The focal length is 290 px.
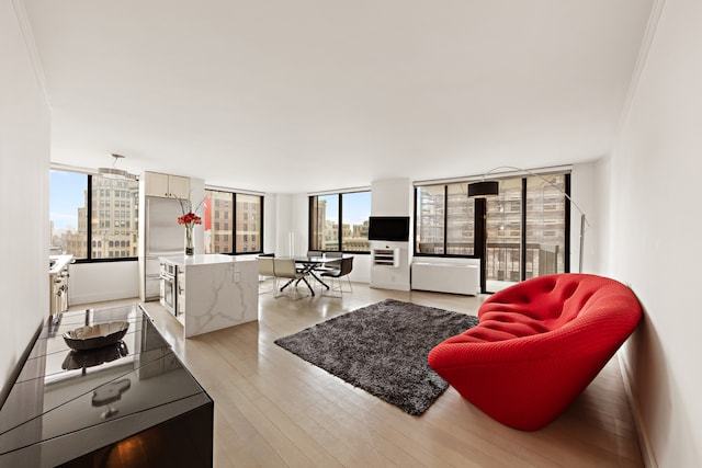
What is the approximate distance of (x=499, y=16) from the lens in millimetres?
1544

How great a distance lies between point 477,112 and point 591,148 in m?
2.36

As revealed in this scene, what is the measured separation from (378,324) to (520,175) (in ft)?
12.9

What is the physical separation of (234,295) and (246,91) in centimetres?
263

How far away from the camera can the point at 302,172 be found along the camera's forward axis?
18.5 feet

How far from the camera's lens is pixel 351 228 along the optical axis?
307 inches

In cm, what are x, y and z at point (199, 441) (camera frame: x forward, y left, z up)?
(96, 51, -69)

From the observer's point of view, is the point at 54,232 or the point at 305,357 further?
the point at 54,232

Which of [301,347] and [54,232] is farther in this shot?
[54,232]

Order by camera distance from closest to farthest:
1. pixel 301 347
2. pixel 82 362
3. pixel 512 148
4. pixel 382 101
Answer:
pixel 82 362 → pixel 382 101 → pixel 301 347 → pixel 512 148

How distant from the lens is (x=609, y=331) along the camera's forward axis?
165cm

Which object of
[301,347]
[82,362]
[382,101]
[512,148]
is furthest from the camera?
[512,148]

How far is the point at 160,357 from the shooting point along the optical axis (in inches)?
51.9

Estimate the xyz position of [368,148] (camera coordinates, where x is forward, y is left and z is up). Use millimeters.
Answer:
(4012, -239, 1202)

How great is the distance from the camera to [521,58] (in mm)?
1903

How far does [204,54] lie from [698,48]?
2457 mm

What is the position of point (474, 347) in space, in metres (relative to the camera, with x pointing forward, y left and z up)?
(1.88, -0.81, -0.75)

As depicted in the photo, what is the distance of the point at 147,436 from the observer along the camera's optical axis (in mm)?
852

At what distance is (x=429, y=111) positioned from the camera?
2.73 meters

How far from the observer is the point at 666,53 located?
1.42 metres

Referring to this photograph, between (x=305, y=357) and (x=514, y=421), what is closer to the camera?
(x=514, y=421)

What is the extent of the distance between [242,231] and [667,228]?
7.86 meters

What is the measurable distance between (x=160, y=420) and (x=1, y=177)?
1170mm
